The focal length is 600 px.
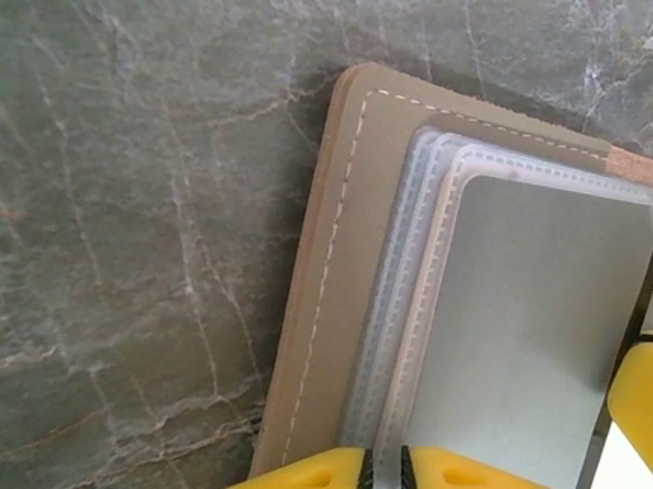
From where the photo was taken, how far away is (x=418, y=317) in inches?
3.58

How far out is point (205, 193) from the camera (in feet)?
0.268

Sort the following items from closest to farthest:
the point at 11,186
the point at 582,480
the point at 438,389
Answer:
the point at 11,186 < the point at 438,389 < the point at 582,480

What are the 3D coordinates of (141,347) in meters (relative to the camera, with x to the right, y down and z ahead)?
(-0.025, 0.014, 0.084)

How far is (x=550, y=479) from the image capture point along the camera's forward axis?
0.119m

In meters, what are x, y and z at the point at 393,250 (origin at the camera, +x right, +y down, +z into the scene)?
(0.010, 0.001, 0.087)

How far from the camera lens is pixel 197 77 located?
7.7 centimetres

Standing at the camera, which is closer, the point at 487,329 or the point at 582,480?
the point at 487,329

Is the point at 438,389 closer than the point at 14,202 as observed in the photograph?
No

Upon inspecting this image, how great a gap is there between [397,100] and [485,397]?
5.4 cm

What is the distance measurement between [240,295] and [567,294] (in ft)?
0.191

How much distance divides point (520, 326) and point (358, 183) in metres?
0.041

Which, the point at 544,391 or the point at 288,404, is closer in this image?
the point at 288,404

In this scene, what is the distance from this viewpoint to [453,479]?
0.078 m

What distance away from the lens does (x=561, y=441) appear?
0.116 metres

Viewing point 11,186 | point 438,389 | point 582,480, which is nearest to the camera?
point 11,186

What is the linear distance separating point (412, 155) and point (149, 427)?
5.5 cm

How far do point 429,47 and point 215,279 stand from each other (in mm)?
47

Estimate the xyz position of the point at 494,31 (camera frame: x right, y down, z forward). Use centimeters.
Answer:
(2.7, -3.5, 9.5)

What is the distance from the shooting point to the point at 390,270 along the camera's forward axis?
0.288 ft

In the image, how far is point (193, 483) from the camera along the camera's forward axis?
93 mm

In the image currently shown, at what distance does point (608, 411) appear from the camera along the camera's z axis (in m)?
0.120

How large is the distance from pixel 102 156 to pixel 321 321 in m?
0.036
